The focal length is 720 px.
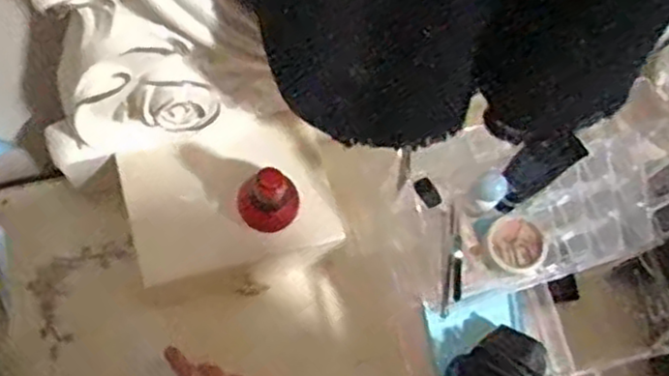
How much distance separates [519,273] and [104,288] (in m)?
0.384

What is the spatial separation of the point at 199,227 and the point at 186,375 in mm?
128

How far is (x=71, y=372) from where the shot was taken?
645 millimetres

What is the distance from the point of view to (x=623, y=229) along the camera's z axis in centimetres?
60.8

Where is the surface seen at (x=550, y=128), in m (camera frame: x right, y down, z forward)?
(0.148, -0.041, 0.509)

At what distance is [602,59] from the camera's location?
447 millimetres

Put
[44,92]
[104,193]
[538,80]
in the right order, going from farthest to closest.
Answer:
[104,193]
[44,92]
[538,80]

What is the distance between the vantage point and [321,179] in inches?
25.69

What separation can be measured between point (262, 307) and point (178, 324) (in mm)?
82

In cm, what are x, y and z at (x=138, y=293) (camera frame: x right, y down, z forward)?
(-19.0, 10.2, 68.5)

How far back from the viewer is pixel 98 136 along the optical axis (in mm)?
608

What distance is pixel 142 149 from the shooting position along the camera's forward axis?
62.6 centimetres

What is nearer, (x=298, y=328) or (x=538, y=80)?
(x=538, y=80)

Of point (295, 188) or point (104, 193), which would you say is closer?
point (295, 188)

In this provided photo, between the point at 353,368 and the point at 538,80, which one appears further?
the point at 353,368

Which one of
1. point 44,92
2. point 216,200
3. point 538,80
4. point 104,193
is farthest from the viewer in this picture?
point 104,193

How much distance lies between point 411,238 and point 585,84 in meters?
0.210

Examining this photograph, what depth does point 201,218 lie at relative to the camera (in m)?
0.631

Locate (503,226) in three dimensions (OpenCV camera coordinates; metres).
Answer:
(0.135, 0.031, 0.588)

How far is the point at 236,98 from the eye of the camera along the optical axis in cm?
61.4

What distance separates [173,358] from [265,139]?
0.689ft

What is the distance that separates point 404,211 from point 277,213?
10.9 cm

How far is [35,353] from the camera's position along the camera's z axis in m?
0.633
